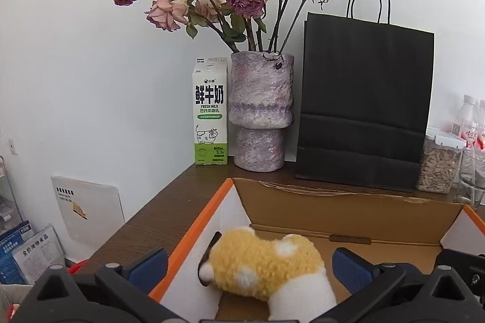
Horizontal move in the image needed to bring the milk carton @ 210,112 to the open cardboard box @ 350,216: right.
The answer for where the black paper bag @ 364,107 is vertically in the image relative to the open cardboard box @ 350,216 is up.
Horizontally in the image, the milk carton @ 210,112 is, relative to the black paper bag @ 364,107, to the left.
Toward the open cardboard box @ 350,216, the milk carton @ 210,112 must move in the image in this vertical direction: down.
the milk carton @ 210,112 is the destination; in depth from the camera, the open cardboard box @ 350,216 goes farther
